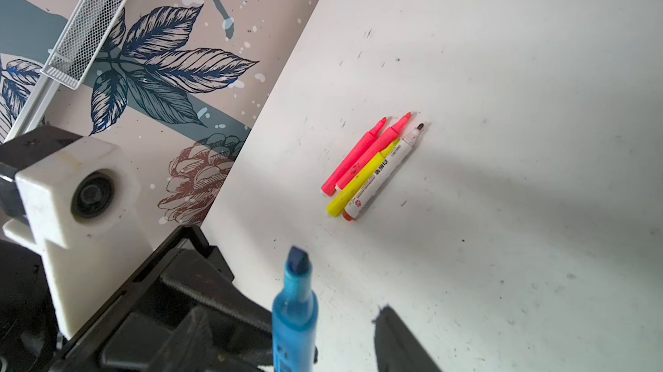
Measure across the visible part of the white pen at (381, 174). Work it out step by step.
Physical size ~ 13.2 cm
Opposite edges: (345, 218), (423, 124)
Size in pixels = sqrt((423 - 345)**2 + (218 - 124)**2) = 122 px
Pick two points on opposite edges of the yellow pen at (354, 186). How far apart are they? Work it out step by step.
Physical size ~ 11.6 cm
Opposite edges: (330, 214), (396, 139)
Size in pixels = sqrt((396 - 330)**2 + (214 - 139)**2) = 100 px
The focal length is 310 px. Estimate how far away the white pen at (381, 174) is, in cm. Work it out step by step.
Depth = focal length * physical size / size in pixels = 310 * 13.2 / 122 = 33.5 cm
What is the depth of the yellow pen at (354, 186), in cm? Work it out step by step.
Depth = focal length * physical size / size in pixels = 310 * 11.6 / 100 = 36.0 cm
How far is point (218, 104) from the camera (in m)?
0.710
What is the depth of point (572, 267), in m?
0.204
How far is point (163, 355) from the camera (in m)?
0.073
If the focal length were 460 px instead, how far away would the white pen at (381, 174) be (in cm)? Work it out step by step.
Depth = focal length * physical size / size in pixels = 460 * 13.2 / 122 = 49.8 cm
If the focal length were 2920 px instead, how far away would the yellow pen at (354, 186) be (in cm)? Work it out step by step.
Depth = focal length * physical size / size in pixels = 2920 * 11.6 / 100 = 338.7 cm
